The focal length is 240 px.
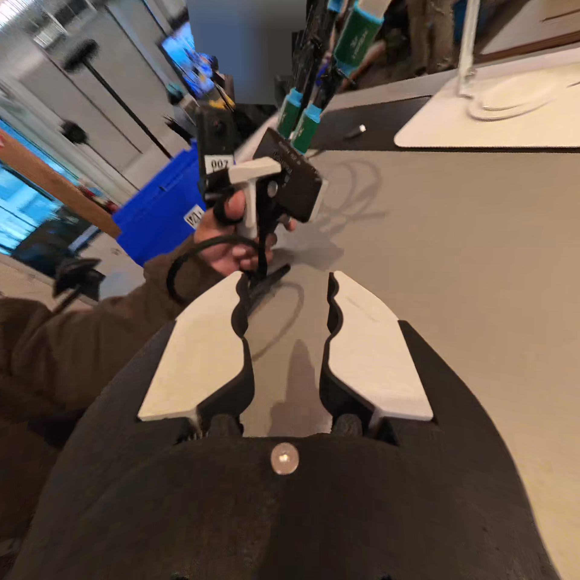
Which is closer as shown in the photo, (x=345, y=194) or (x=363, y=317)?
(x=363, y=317)

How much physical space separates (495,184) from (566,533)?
0.847 ft

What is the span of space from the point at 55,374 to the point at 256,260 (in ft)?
0.903

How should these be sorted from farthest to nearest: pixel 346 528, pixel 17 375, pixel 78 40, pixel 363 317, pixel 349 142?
pixel 78 40, pixel 349 142, pixel 17 375, pixel 363 317, pixel 346 528

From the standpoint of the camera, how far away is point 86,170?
4.497m

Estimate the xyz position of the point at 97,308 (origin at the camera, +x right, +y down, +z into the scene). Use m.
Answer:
(-0.253, 0.024, 0.320)

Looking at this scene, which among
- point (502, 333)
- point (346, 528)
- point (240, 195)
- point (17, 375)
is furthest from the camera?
point (17, 375)

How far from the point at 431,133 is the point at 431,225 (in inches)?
6.58

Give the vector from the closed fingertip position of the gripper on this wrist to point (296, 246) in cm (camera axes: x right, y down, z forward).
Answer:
(1.0, -5.1, 19.0)

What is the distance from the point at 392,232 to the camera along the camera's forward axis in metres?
0.265

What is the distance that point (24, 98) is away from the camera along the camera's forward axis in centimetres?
410.7

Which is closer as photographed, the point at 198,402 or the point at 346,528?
the point at 346,528

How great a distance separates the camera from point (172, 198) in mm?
460

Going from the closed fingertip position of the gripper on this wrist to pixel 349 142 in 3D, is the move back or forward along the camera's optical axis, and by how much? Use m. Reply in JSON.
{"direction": "forward", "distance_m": 0.280}

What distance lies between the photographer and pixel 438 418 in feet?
0.199

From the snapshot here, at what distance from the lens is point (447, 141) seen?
0.297m

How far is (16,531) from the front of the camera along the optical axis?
0.643ft

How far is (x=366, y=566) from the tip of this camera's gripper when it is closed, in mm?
119

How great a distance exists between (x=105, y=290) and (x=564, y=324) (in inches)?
31.79

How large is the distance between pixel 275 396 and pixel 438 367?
17.8cm

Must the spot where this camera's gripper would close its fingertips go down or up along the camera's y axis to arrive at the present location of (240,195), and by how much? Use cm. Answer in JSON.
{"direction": "up", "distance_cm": 8.4}

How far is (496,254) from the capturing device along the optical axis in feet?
0.651

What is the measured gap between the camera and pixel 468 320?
181mm

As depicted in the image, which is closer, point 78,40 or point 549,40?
point 549,40

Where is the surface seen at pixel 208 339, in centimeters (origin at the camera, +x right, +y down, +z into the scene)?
(-2.8, 1.7, 8.4)

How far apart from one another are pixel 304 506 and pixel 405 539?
0.017m

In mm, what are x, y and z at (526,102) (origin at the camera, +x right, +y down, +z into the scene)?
(255, -202, 262)
